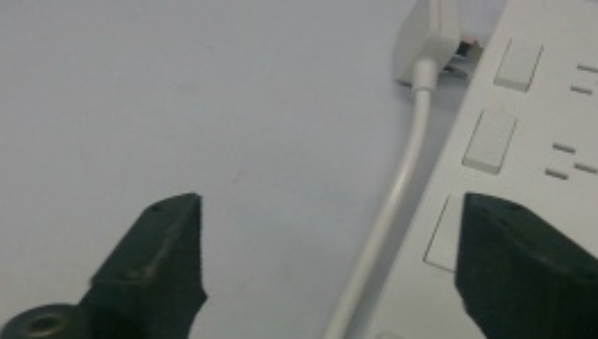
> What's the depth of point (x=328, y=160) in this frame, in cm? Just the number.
23.3
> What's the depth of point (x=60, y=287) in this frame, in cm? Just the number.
21.4
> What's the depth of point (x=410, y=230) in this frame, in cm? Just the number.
18.2
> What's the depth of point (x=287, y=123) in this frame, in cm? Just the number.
24.8
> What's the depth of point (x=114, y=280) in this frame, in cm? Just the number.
6.7
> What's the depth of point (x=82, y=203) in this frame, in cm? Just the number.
23.8
